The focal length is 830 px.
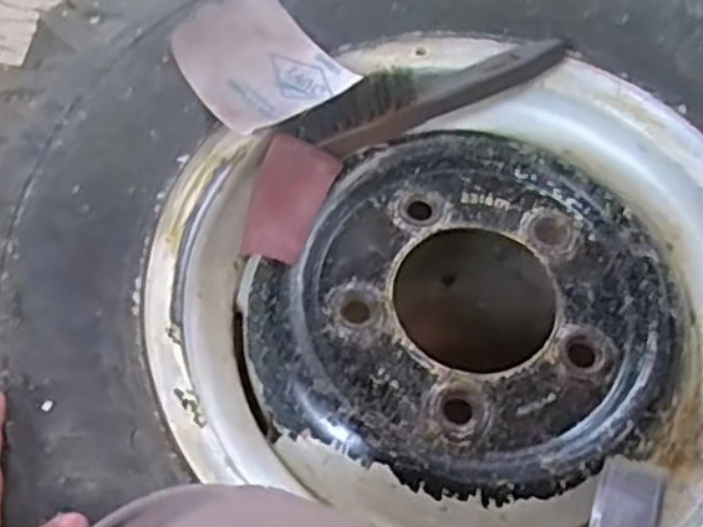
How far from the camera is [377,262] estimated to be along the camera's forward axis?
595 mm

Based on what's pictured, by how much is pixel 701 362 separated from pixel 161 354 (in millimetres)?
377

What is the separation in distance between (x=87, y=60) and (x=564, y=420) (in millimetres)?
419

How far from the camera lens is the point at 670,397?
0.54 m

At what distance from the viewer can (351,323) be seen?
568mm

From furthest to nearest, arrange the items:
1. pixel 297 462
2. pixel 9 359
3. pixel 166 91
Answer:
pixel 166 91 → pixel 297 462 → pixel 9 359

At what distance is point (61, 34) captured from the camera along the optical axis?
24.70 inches

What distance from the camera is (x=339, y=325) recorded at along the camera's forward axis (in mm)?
566

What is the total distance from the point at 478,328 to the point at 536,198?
0.15 metres

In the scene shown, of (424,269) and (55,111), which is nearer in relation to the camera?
(55,111)

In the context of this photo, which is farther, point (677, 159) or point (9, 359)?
point (677, 159)

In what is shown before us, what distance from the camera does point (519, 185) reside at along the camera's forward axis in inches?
24.84

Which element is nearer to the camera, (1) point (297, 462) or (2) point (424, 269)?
(1) point (297, 462)

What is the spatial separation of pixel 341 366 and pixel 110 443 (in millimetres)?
156

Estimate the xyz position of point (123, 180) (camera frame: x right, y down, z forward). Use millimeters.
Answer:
(-154, -56, 563)

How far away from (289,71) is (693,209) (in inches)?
12.78

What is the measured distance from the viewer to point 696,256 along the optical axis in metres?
0.63

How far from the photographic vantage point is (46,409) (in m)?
0.47

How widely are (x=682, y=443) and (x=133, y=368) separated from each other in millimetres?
368

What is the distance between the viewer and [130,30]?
617 millimetres

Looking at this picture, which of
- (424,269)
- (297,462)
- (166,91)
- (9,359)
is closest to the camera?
(9,359)

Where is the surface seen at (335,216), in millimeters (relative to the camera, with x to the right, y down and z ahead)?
(-12, -34, 600)

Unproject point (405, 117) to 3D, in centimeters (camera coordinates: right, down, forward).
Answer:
(4.1, -11.3, 63.9)
